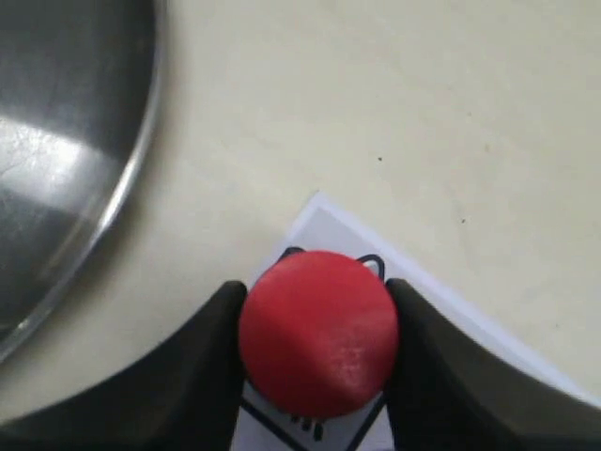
Query: How much farther from the viewer is the spot at pixel (540, 161) than the spot at pixel (307, 312), in centimeters? Digits only.
Result: 7.0
Query: Which one is less deep in the scene, the spot at pixel (144, 334) or the spot at pixel (498, 433)?
Result: spot at pixel (498, 433)
Query: I'd like the distance from the camera to the spot at pixel (300, 103). In centimeters, please. Digits only.
Result: 16.6
Query: what is distance of the spot at pixel (118, 103) to the camera
In centimeters, please. Digits only.
Result: 15.5
Query: Let me know the depth of the spot at pixel (487, 231). In centimeters, please. Digits only.
Result: 15.9
Query: What is the true 3D distance from the spot at pixel (300, 103) to the spot at pixel (307, 312), in centimeters? Digits only.
Result: 9.2
